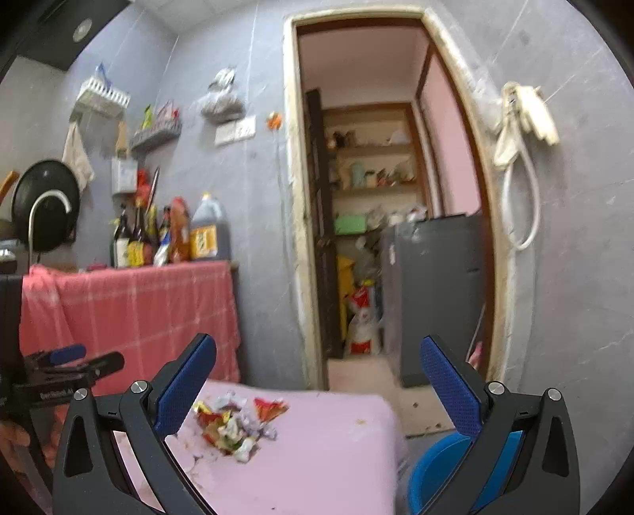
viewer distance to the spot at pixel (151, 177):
89.6 cm
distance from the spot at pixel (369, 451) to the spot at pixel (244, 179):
84.0 cm
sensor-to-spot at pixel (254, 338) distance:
82.0 cm
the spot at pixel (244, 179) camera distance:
80.1 cm
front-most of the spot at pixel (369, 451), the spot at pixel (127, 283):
The spot at pixel (369, 451)
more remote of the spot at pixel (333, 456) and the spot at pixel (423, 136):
The spot at pixel (423, 136)
